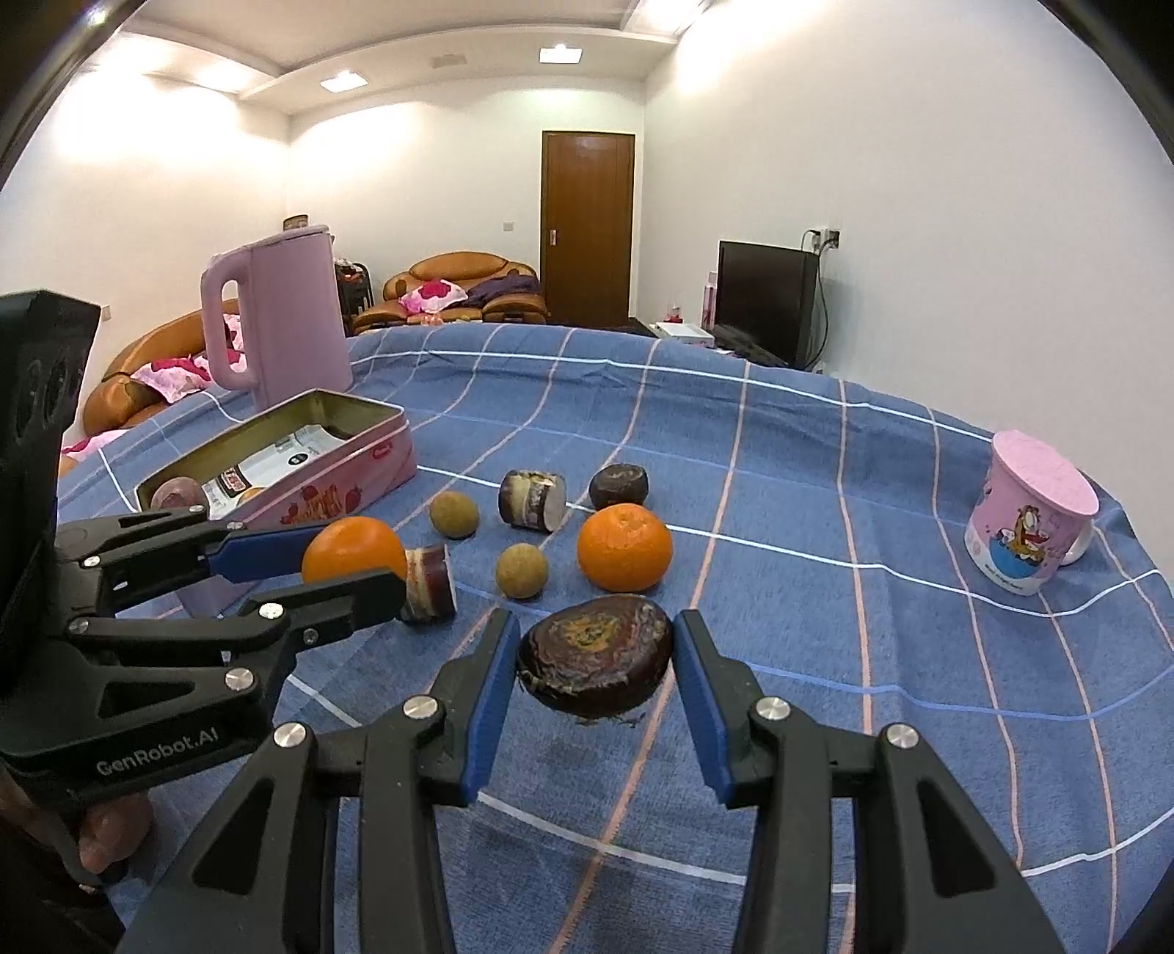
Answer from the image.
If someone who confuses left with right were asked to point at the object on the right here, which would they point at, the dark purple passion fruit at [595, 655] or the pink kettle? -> The pink kettle
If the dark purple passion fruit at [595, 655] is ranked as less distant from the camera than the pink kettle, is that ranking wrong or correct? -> Correct
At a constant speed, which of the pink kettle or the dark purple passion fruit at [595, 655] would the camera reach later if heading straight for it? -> The pink kettle
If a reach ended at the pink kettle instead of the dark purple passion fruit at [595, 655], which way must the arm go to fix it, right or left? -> Right
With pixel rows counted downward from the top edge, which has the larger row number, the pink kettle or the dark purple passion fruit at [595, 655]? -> The dark purple passion fruit
